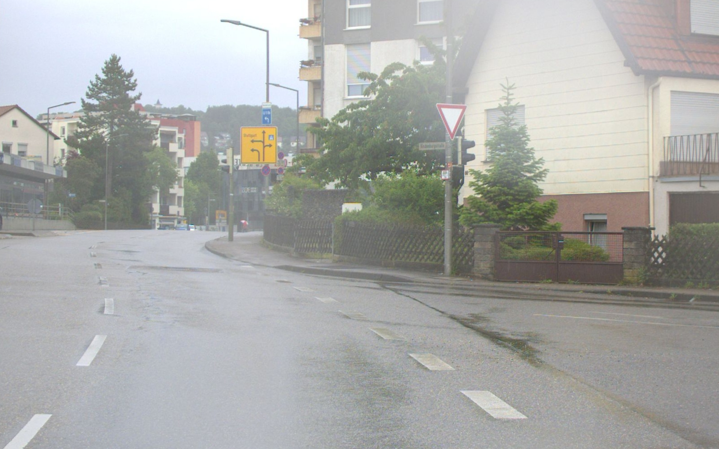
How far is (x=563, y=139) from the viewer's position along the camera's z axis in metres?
35.7

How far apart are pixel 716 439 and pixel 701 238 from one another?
18.8 metres

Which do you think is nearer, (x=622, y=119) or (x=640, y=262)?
(x=640, y=262)

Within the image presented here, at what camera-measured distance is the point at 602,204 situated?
1356 inches

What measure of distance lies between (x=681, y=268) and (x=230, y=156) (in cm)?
3585

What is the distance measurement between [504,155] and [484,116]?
1235 mm

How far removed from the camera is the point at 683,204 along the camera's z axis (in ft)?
106

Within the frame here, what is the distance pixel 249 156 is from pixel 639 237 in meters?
35.0

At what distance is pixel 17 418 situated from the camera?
34.9 ft

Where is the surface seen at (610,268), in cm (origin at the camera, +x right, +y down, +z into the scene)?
(477, 82, 2943)

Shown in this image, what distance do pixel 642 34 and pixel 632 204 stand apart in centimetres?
363

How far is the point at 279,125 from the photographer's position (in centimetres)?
6240

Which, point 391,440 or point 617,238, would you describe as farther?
point 617,238

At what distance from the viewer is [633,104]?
33.5m

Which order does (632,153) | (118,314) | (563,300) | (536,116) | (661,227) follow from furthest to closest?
(536,116)
(632,153)
(661,227)
(563,300)
(118,314)

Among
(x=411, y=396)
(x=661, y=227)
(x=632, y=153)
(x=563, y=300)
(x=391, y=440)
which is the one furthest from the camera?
(x=632, y=153)

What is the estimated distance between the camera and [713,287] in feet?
91.4

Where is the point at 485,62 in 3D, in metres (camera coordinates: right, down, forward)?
(3.14, -4.02, 38.53)

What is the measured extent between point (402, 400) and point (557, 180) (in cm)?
2452

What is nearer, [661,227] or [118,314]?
[118,314]

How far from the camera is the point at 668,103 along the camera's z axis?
107ft

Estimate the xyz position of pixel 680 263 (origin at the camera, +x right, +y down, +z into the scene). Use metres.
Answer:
(6.05, 0.73, 29.11)

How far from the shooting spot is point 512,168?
31.9 m
